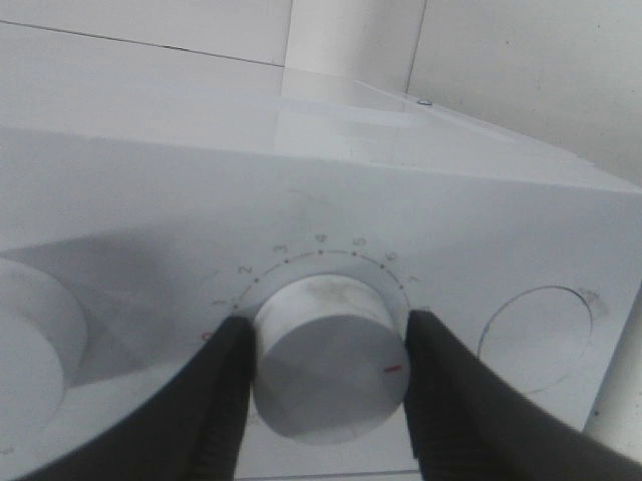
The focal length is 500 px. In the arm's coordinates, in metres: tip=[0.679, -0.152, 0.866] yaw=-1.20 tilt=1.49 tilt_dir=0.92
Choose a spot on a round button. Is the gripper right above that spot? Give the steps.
Round button: pixel (531, 336)
Where the gripper would land: (322, 352)
Gap right in the picture ~ -0.001 m
Gap up in the picture ~ 0.009 m
Picture right, in the arm's axes = (cos(yaw), sin(yaw)) = (cos(-1.20), sin(-1.20)) = (0.362, -0.932)
Picture up, in the arm's axes = (-sin(yaw), cos(yaw)) = (0.932, 0.362)
Move = gap right * picture right + gap up * picture up = -0.001 * (0.362, -0.932) + 0.009 * (0.932, 0.362) = (0.008, 0.004) m
Target = tip + move = (0.679, -0.152) + (0.008, 0.004) = (0.687, -0.148) m
Length of the move = sqrt(0.008**2 + 0.004**2) = 0.009 m
Lined up (within 0.02 m)? 0.009 < 0.02, so yes
